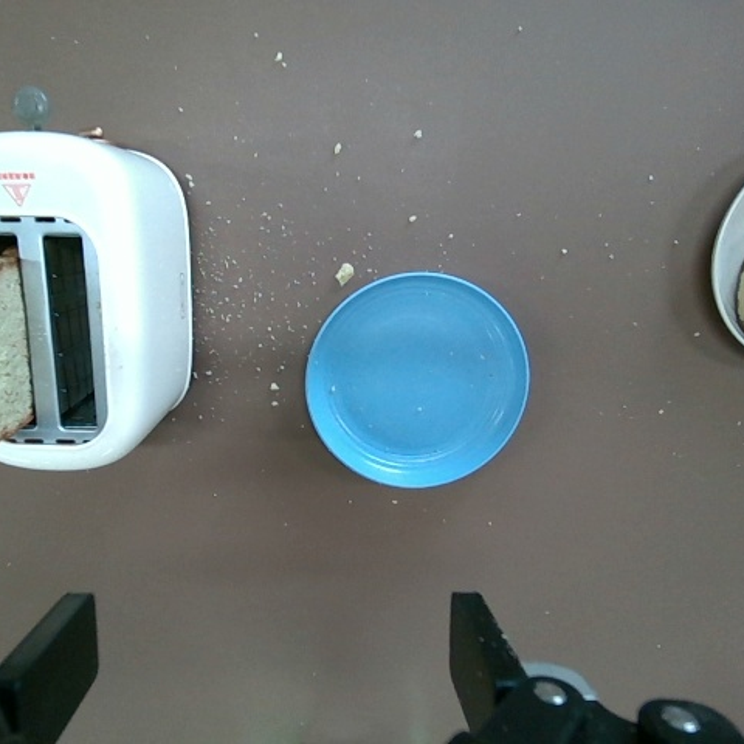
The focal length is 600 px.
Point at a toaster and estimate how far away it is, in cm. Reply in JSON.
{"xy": [93, 213], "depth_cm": 36.8}
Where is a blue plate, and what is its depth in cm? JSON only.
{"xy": [417, 378], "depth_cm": 54.8}
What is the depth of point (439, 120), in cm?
49.8
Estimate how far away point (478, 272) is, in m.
0.529
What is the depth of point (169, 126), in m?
0.503
